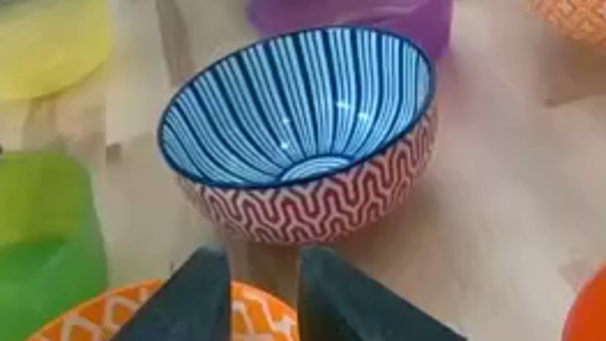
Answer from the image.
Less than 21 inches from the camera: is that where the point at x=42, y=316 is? yes
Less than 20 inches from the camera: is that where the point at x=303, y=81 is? yes
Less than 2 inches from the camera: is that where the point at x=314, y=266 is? no
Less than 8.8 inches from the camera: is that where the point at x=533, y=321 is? no
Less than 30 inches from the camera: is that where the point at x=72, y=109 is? yes
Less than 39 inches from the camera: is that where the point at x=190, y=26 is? yes
